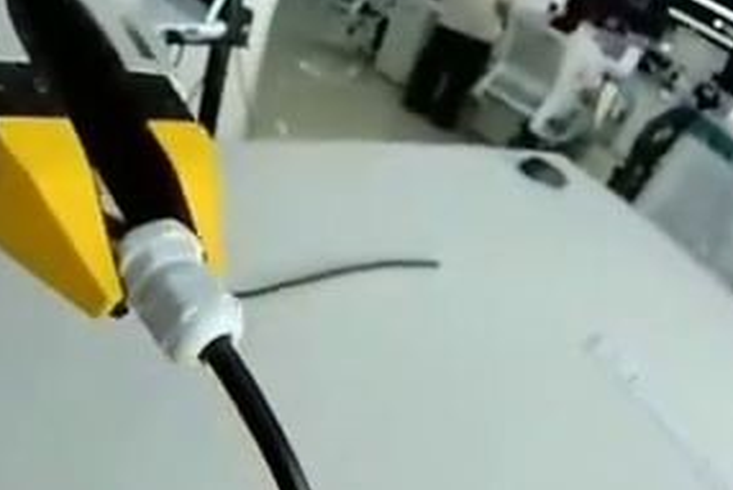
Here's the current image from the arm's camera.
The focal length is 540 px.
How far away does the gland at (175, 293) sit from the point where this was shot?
10.7 centimetres
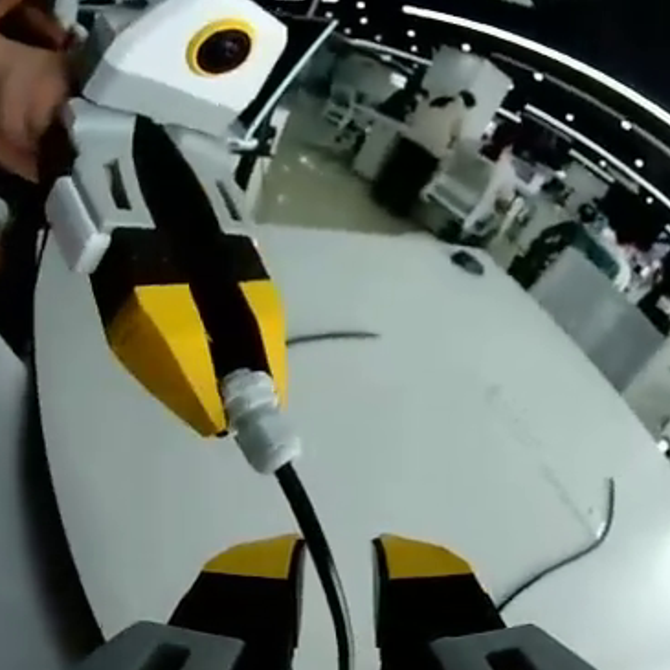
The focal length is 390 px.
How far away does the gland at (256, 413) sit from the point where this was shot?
11.2 centimetres
